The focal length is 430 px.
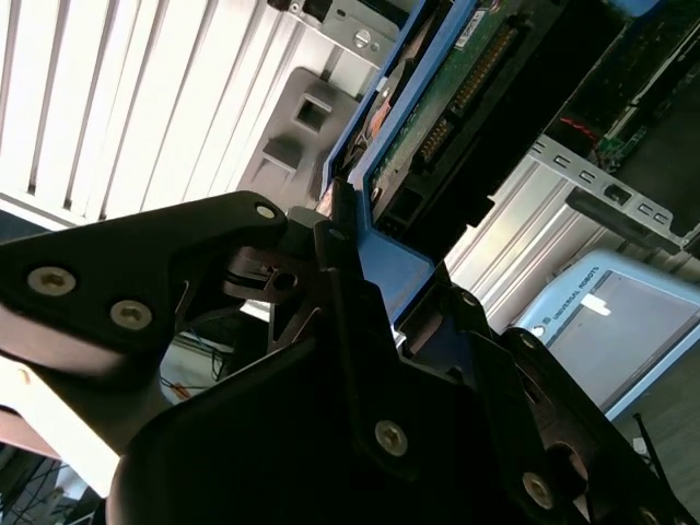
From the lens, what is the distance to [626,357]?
0.563 m

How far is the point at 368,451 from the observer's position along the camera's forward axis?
62 millimetres

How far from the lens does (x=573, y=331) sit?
21.17 inches

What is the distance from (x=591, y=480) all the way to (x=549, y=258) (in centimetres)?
47.1

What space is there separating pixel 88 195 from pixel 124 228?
0.483 metres

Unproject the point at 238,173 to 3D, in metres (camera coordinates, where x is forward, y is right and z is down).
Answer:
(0.473, -0.120, -0.095)

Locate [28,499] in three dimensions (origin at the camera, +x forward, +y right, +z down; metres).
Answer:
(1.861, -1.386, 1.038)

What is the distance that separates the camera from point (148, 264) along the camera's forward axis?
7.9 centimetres

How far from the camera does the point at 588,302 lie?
1.682ft

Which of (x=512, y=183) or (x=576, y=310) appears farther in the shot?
(x=576, y=310)

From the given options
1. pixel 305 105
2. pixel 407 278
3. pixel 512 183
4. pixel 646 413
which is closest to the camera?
pixel 407 278

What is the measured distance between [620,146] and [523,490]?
46.6 centimetres

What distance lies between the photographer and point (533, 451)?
77 millimetres

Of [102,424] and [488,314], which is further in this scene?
[488,314]

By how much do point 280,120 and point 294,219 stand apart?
0.345 meters

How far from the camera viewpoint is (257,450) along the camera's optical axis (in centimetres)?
6.1

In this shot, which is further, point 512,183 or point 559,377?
point 512,183

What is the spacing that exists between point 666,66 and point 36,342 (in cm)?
43.1

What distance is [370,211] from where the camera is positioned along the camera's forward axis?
0.141 metres

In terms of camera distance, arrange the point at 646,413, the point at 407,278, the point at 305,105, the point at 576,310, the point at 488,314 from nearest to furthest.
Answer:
the point at 407,278 < the point at 305,105 < the point at 576,310 < the point at 488,314 < the point at 646,413

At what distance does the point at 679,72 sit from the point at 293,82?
0.359 metres

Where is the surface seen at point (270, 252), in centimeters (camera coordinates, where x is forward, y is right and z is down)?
(10.5, -1.9, -0.2)

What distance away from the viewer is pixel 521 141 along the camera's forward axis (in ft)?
0.391
